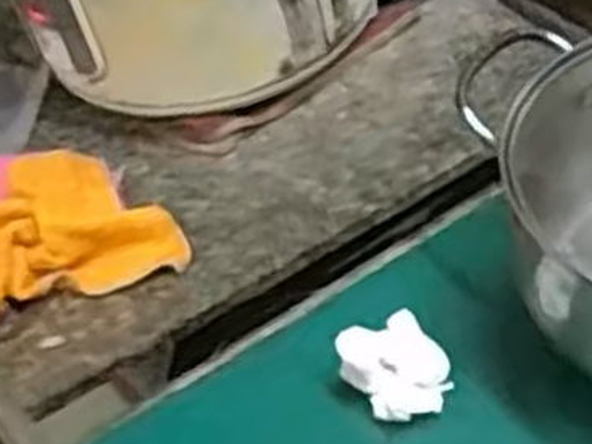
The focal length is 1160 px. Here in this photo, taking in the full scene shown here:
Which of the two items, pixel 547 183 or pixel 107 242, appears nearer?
pixel 547 183

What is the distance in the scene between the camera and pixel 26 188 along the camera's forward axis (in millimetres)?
816

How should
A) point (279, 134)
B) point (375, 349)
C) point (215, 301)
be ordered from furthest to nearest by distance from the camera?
point (279, 134), point (215, 301), point (375, 349)

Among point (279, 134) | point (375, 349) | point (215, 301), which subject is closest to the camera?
point (375, 349)

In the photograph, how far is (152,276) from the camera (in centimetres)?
80.2

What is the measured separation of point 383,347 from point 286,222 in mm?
176

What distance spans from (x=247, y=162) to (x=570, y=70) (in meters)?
0.273

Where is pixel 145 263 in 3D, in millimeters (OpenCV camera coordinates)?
(-98, 29, 808)

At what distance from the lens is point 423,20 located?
3.109ft

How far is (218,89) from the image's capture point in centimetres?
86.4

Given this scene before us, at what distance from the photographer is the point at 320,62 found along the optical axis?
2.906 ft

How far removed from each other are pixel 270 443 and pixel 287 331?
80 mm

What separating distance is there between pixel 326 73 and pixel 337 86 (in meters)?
0.013

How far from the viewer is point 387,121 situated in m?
0.872

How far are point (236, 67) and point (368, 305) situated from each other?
22.0 cm

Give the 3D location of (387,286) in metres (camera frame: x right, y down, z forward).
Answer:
(0.059, 0.041, 0.739)

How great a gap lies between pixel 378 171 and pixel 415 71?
11.3cm

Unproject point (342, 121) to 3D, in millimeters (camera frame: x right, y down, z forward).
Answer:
(36, -75, 879)

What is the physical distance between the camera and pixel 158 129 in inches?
35.43

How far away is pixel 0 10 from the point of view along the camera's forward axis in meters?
1.082

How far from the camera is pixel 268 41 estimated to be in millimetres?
840

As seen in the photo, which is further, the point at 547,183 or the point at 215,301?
the point at 215,301

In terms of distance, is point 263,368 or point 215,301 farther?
point 215,301
